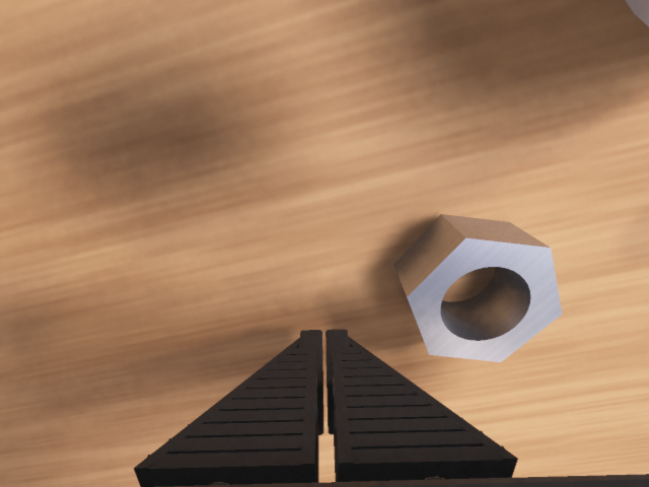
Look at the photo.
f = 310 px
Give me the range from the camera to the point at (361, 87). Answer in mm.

85 millimeters.

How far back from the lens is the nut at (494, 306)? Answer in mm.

101 millimeters.

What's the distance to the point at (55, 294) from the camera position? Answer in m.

0.114 meters.

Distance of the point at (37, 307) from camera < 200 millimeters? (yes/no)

Yes.

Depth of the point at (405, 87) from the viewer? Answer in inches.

3.4 inches.

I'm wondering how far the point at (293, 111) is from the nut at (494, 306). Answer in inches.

3.4 inches.

